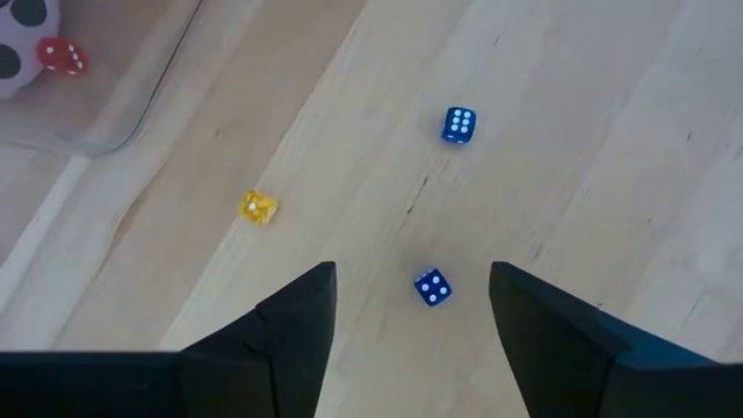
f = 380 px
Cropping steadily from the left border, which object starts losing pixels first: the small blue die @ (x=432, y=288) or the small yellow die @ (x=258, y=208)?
the small yellow die
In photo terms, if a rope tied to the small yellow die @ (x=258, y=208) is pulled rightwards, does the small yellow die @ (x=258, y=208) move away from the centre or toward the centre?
toward the centre
